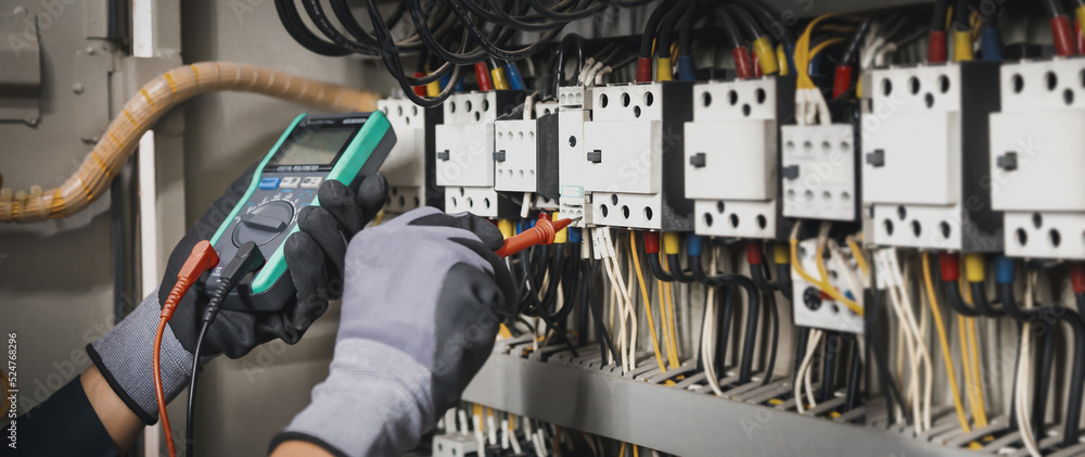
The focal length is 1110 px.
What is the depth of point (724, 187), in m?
0.628
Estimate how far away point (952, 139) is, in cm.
55.6
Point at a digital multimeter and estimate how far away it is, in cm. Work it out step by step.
Pixel: (293, 193)
Opposite edges: (224, 308), (358, 113)
Apparent size = √((358 − 224)² + (308 − 113)²) = 237 px
Physical size ≈ 15.5 cm
Depth = focal length × physical size ÷ apparent size = 1110 × 15.5 ÷ 237 = 72.6 cm
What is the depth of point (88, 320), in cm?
78.6
